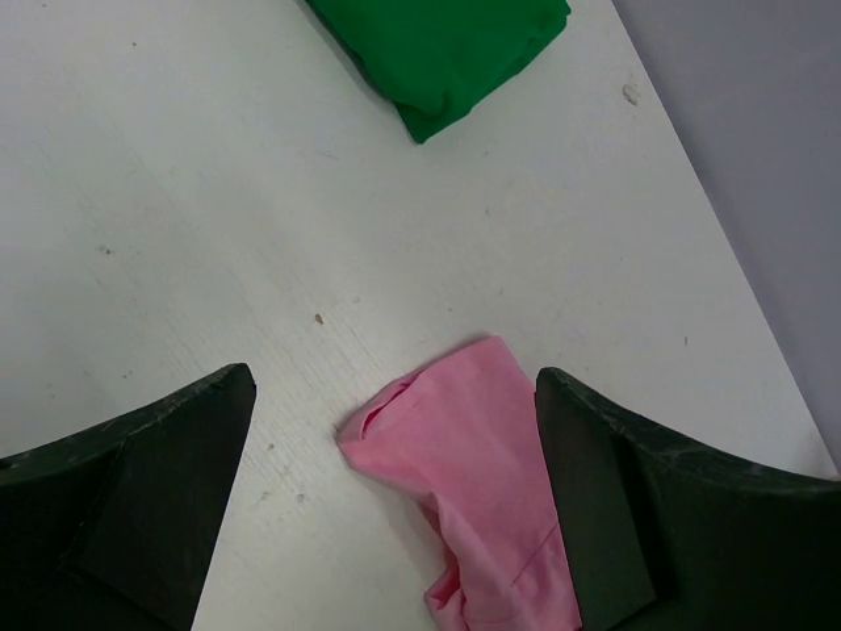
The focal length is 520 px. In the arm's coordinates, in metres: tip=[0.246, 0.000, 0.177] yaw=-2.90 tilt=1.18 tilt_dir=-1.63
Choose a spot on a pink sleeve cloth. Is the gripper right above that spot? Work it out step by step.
Pink sleeve cloth: at (448, 434)
Going straight down, the gripper lands at: (228, 399)
Offset right in the picture ≈ 0.148 m
Offset up in the picture ≈ -0.020 m
Picture right, in the arm's axes = (cos(yaw), sin(yaw)) = (cos(-2.90), sin(-2.90)) = (-0.971, -0.239)
Picture up, in the arm's axes = (-sin(yaw), cos(yaw)) = (0.239, -0.971)
Move = offset right × picture right + offset up × picture up = 0.148 × (-0.971, -0.239) + (-0.020) × (0.239, -0.971) = (-0.148, -0.016) m
New position = tip + move = (0.246, 0.000) + (-0.148, -0.016) = (0.098, -0.016) m
Length of the move = √((-0.148)² + (-0.016)²) = 0.149 m
Lined up (within 0.02 m)? 0.149 ≥ 0.02, so no
